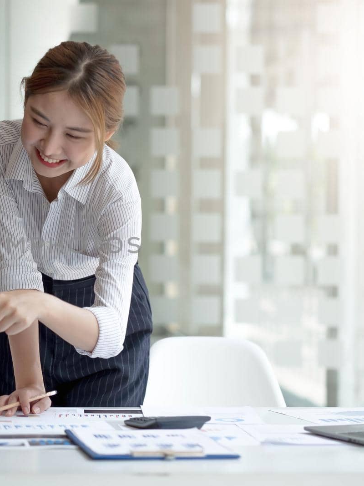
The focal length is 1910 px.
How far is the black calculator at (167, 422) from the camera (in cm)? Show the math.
Opposite edges: (123, 422), (209, 420)
Actual span ≈ 15.1 cm
Apparent span = sqrt((209 - 123)^2 + (422 - 420)^2) = 86 px
Depth = focal length * actual span / apparent span = 1910 * 15.1 / 86 = 335.4 cm
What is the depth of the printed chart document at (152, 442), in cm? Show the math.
Opposite edges: (73, 444), (225, 446)
Actual span ≈ 25.7 cm
Apparent span = sqrt((225 - 73)^2 + (446 - 444)^2) = 152 px
Depth = focal length * actual span / apparent span = 1910 * 25.7 / 152 = 322.9 cm
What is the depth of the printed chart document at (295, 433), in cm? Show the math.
Opposite edges: (238, 426), (339, 444)
Actual span ≈ 18.0 cm
Apparent span = sqrt((339 - 238)^2 + (444 - 426)^2) = 103 px
Depth = focal length * actual span / apparent span = 1910 * 18.0 / 103 = 333.8 cm
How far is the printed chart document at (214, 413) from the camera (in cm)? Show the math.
Opposite edges: (143, 415), (259, 415)
Actual span ≈ 21.6 cm
Apparent span = 259 - 143 = 116 px
Depth = focal length * actual span / apparent span = 1910 * 21.6 / 116 = 355.7 cm
